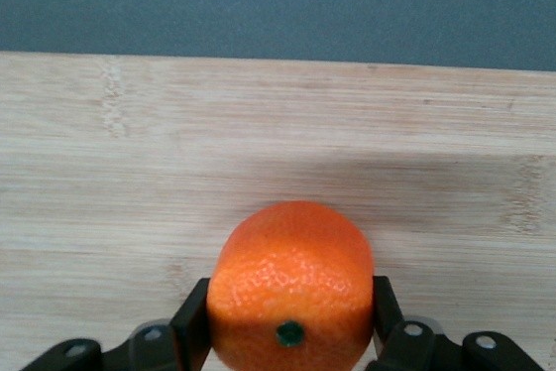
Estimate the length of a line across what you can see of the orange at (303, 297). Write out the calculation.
Physical span ~ 5.7 cm
Endpoints: (207, 296), (372, 299)
Span in the image = sqrt((372 - 207)**2 + (299 - 296)**2) = 165 px
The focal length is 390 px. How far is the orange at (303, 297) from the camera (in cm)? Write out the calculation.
Depth = focal length * physical span / span in the image = 390 * 5.7 / 165 = 13.5 cm
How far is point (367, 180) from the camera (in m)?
0.170
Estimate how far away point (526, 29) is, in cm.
16.6
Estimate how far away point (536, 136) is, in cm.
16.4
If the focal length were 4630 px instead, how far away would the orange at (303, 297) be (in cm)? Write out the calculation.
Depth = focal length * physical span / span in the image = 4630 * 5.7 / 165 = 159.9 cm
